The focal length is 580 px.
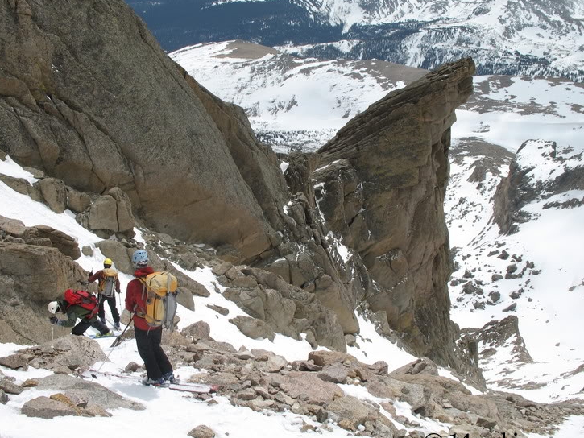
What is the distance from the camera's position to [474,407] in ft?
43.4

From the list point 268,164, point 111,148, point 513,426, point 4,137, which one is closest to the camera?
point 513,426

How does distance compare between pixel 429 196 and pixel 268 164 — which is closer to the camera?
pixel 268 164

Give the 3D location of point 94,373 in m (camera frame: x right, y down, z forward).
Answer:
(-3.27, 2.56, 9.57)

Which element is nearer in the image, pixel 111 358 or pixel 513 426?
pixel 111 358

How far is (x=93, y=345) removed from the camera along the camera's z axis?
35.0ft

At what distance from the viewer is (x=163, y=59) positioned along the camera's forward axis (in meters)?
21.9

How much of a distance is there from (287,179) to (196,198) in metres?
11.1

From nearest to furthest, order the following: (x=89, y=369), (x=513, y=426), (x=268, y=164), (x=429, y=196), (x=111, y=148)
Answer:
1. (x=89, y=369)
2. (x=513, y=426)
3. (x=111, y=148)
4. (x=268, y=164)
5. (x=429, y=196)

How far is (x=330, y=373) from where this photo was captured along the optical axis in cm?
1221

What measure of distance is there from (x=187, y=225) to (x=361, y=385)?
11.5 m

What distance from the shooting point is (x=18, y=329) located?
10660 millimetres

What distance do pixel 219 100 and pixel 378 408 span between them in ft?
61.2

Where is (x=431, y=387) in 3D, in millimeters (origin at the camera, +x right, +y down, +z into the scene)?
(3456, 4185, 14355)

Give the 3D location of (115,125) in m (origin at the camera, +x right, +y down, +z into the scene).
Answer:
(-5.81, -3.09, 19.04)

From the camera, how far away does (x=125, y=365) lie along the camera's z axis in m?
10.8

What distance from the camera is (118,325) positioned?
1319 centimetres

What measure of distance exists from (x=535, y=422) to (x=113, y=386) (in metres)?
10.9

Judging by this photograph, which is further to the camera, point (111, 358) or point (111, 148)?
point (111, 148)

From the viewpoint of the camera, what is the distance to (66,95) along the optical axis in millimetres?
18205

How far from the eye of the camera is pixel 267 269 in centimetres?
2534

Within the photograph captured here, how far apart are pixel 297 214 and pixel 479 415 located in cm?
1682

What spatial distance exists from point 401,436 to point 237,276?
1135cm
